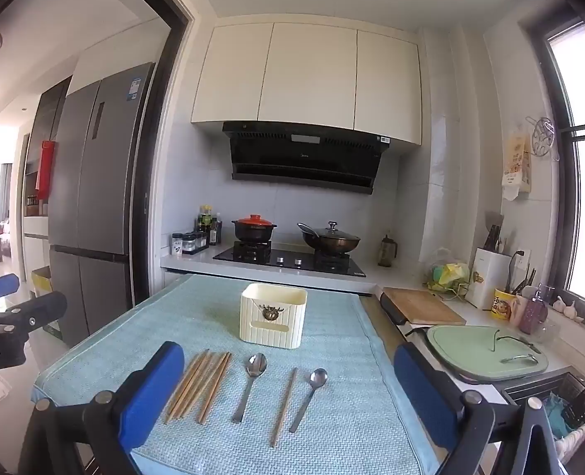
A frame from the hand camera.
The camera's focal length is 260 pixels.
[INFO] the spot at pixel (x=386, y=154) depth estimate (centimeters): 152.7
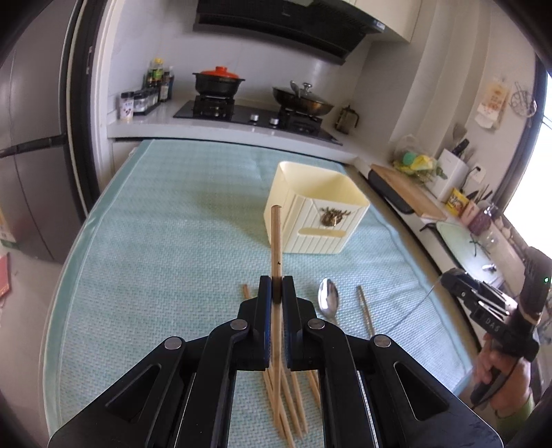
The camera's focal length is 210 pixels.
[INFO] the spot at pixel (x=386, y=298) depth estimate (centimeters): 36.1
